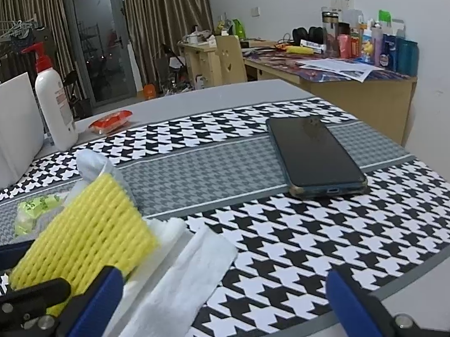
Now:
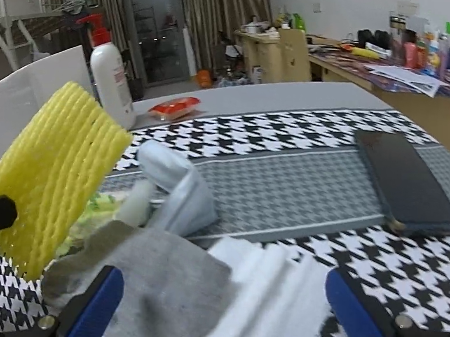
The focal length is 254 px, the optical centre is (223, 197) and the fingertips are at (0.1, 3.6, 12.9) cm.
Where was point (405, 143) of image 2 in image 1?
[318, 123]
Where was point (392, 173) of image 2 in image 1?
[297, 148]
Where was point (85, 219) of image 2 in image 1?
[38, 216]
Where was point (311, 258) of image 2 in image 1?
[208, 226]
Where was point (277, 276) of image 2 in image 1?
[174, 243]
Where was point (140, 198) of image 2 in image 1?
[75, 195]
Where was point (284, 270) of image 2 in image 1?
[181, 238]
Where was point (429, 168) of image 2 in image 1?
[339, 141]
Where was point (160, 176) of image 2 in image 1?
[92, 177]
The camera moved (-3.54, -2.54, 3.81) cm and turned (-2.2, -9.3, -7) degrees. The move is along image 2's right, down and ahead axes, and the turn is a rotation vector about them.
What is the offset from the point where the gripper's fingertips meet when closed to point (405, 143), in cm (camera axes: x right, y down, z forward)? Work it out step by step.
Same point in image 1: (318, 123)
Lens distortion: too large to triangulate
Depth by eye ~ 23.7 cm
Right of the camera ~ 21.5 cm
Down from the camera ~ -6.3 cm
Offset = (right, down, depth) - fingertips = (21.5, -6.3, 23.7) - (0.1, 3.6, 12.9) = (21.4, -9.9, 10.8) cm
Between the fingers? no
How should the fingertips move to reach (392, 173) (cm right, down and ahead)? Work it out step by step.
Same point in image 1: (297, 148)
Lens distortion: too large to triangulate
Depth by eye ~ 19.8 cm
Right of the camera ~ 15.8 cm
Down from the camera ~ -2.3 cm
Offset = (right, down, depth) - fingertips = (15.8, -2.3, 19.8) - (0.1, 3.6, 12.9) = (15.7, -5.9, 6.9) cm
Between the fingers? no
